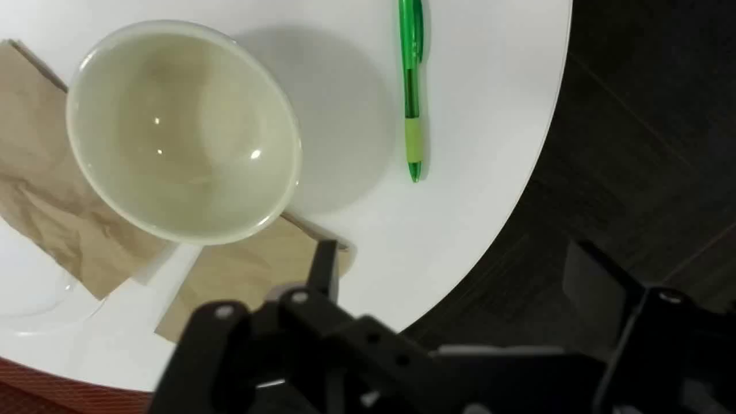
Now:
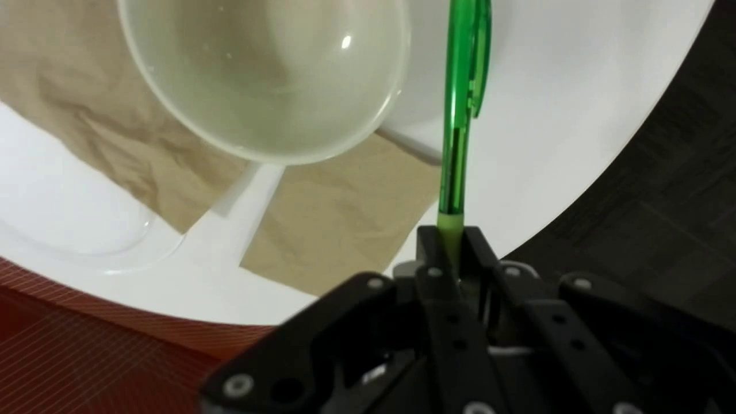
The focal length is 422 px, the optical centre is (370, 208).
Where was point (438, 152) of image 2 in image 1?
[339, 236]
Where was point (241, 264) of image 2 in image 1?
[156, 331]
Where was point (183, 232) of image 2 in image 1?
[101, 298]
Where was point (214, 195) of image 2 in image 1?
[136, 264]
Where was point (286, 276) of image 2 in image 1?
hidden
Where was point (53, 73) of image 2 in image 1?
[0, 151]
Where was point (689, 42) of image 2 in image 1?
[527, 169]
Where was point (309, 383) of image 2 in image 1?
on the gripper
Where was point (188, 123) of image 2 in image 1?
[113, 205]
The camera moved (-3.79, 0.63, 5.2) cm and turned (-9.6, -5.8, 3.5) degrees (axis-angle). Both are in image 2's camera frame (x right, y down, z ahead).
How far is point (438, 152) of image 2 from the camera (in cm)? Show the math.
Same point in image 1: (339, 236)
Lens distortion: small
Without the rotation = (339, 236) rotated by (9.6, 5.8, -3.5) degrees = (381, 166)
Parallax in x = 381 − 438 = -57 px
Pixels from centre = 381 − 370 = 11 px
Depth = (focal length × move right − pixels from centre × move ahead) / parallax = (422 × (-3.79) − 11 × 5.2) / (-57) = (-1599.38 − 57.2) / (-57) = -1656.58 / (-57) = 29.1 cm
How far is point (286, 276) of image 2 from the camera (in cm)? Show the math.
Same point in image 1: hidden, so can't triangulate
Depth ≈ 35.9 cm
